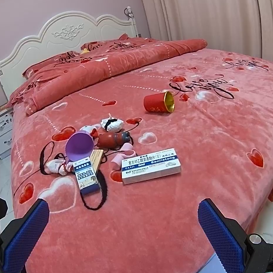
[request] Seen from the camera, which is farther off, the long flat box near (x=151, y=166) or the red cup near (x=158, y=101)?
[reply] red cup
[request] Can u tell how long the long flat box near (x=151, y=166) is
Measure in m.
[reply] 0.111
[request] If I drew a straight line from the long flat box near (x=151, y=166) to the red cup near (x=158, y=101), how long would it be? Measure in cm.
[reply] 25.1
